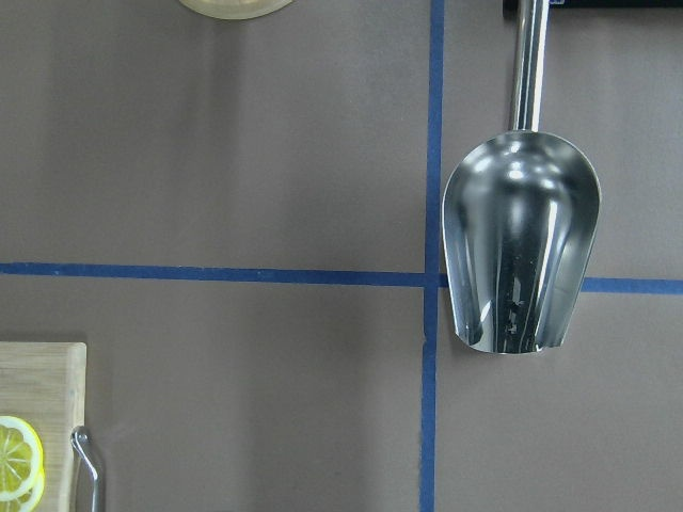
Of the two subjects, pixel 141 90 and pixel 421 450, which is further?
pixel 141 90

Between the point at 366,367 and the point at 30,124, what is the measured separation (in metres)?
0.33

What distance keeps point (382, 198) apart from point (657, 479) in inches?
10.48

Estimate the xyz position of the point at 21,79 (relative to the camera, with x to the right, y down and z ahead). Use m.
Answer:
(-0.265, -0.144, 0.405)

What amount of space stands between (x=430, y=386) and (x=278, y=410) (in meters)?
0.11

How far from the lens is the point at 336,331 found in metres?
0.36

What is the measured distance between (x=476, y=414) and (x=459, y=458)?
0.106ft

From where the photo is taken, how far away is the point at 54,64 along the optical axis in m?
0.40

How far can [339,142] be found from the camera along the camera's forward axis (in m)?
0.37

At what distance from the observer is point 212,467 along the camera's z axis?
1.180 feet

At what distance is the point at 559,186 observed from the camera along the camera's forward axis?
313 millimetres

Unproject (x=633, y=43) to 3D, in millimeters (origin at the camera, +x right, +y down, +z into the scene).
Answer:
(209, -152, 354)

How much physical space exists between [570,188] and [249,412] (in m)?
0.27

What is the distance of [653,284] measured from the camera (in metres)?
0.34

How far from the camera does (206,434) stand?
0.36m

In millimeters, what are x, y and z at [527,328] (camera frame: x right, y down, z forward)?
(122, 49, 327)

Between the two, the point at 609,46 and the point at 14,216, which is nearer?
the point at 609,46

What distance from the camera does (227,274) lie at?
0.37 m

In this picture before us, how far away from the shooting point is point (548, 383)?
34.0cm

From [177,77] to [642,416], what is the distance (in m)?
0.42
